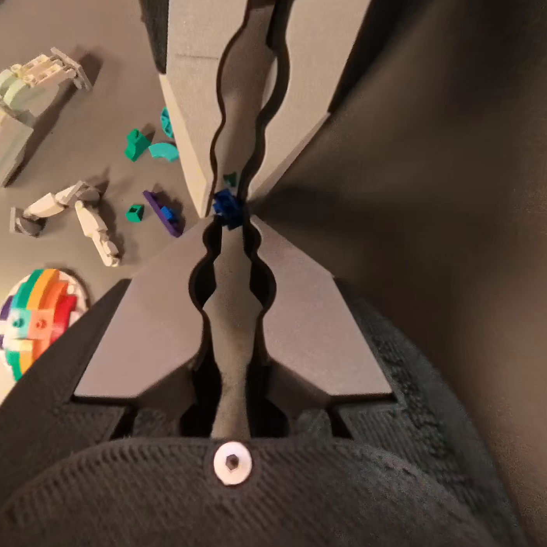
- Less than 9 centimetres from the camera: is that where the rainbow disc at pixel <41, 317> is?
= No
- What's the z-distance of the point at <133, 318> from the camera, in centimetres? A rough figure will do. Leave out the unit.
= 8
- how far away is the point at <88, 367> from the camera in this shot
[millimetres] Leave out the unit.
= 66
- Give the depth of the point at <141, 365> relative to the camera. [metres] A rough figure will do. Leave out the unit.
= 0.07
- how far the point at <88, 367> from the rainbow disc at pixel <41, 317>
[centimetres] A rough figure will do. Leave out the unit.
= 13
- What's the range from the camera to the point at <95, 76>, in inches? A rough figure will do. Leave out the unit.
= 8
